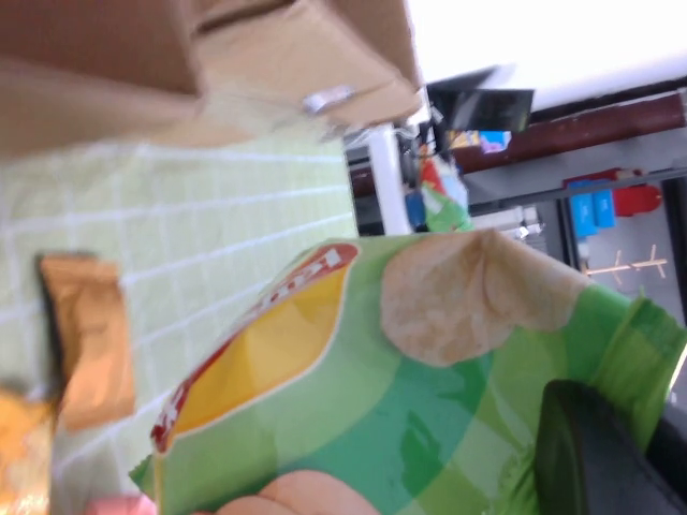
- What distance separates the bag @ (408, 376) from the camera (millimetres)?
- ~132 mm
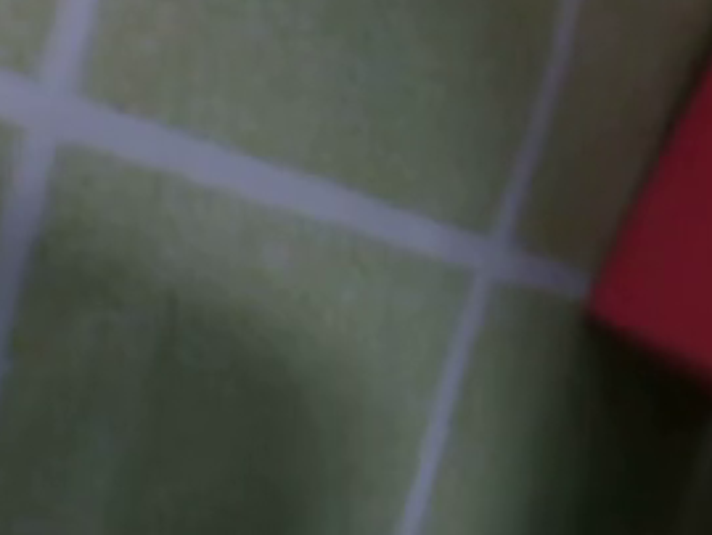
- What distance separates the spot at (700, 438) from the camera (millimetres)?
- ~173 mm
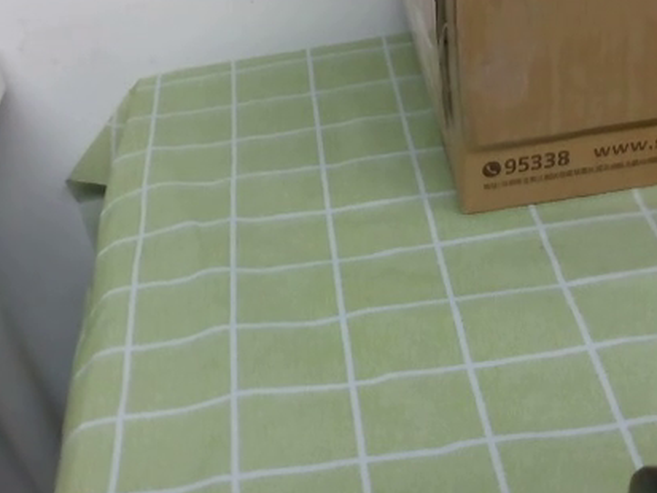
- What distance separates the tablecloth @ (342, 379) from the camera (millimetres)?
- ~399 mm
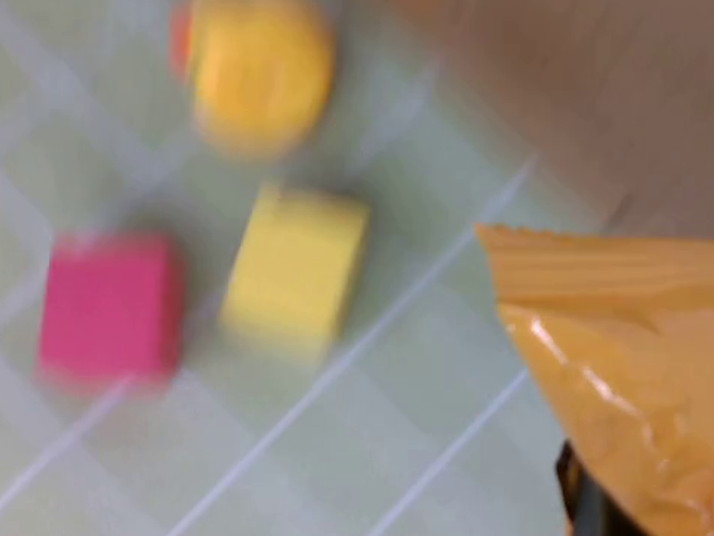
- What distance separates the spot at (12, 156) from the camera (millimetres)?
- ~320 mm
